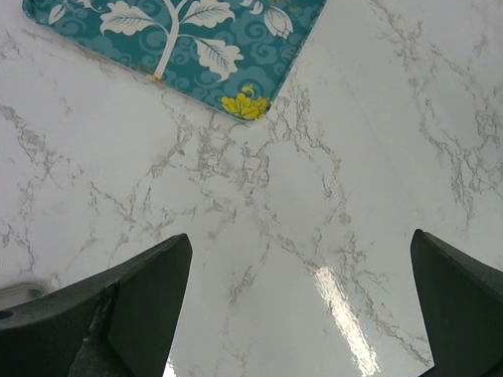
[INFO] fingertip distance (the tray seen at (214,26)): 35.7 cm.
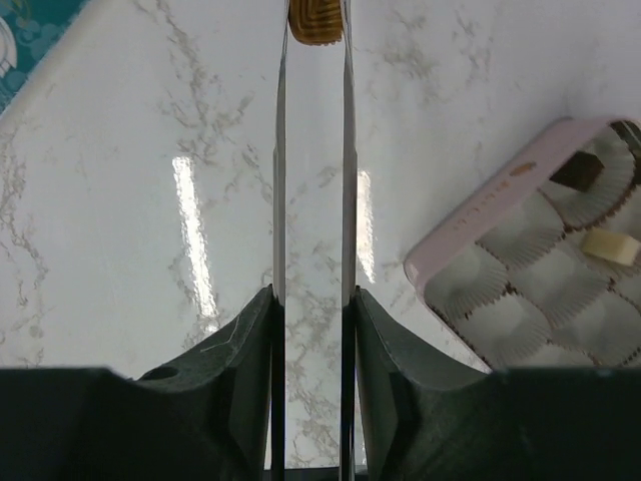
[INFO] fingertip distance (the chocolate seen at (577,174)): 24.6 cm.
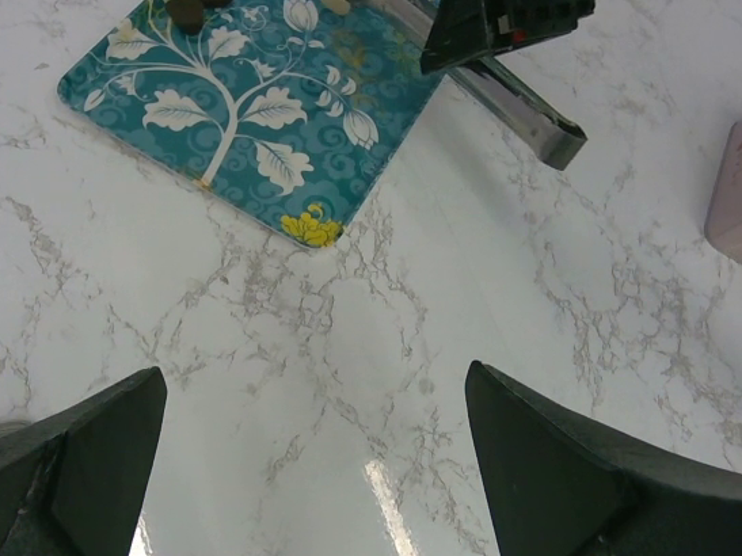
[INFO] fingertip distance (the tray seen at (285,107)): 38.3 cm.
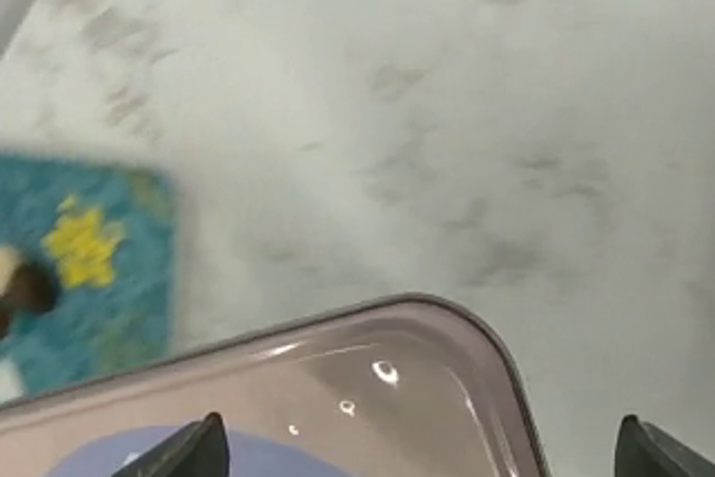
[INFO] fingertip distance (the tray seen at (92,219)): 41.9 cm.
